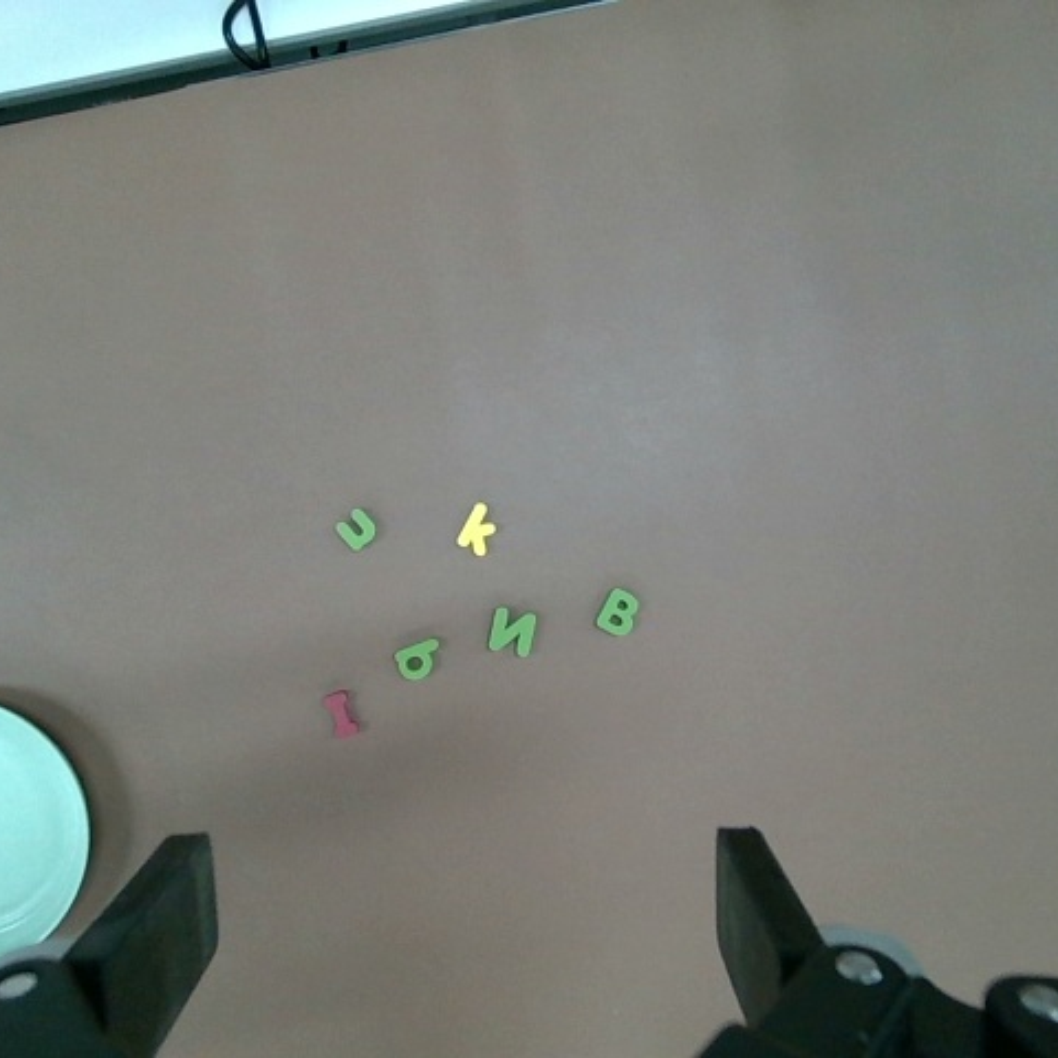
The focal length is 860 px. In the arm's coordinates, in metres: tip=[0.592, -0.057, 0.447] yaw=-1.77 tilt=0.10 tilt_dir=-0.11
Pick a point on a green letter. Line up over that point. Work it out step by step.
Green letter: at (525, 627)
Going straight down, the gripper lands at: (508, 606)
Offset right in the picture ≈ 0.012 m
Offset up in the picture ≈ -0.015 m
Picture right, in the arm's axes = (cos(yaw), sin(yaw)) = (cos(-1.77), sin(-1.77)) = (-0.198, -0.980)
Picture up, in the arm's axes = (-sin(yaw), cos(yaw)) = (0.980, -0.198)
Move = offset right × picture right + offset up × picture up = 0.012 × (-0.198, -0.980) + (-0.015) × (0.980, -0.198) = (-0.017, -0.009) m
Target = tip + move = (0.592, -0.057) + (-0.017, -0.009) = (0.575, -0.066) m
Distance to move = √((-0.017)² + (-0.009)²) = 0.019 m
Lined up to begin with (within 0.02 m)? 0.019 < 0.02, so yes
